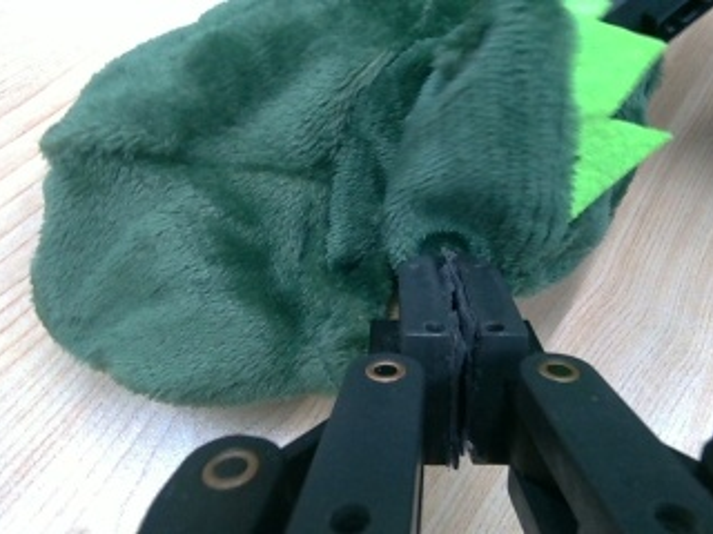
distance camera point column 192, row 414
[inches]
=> Estimated at 5.7 in.
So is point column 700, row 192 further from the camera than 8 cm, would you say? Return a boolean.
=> True
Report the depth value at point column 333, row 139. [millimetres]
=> That's 132 mm.
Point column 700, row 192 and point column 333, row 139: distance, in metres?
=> Looks like 0.155 m.
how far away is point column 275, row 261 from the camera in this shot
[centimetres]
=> Somewhere near 13.6 cm.
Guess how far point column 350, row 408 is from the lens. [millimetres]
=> That's 64 mm.
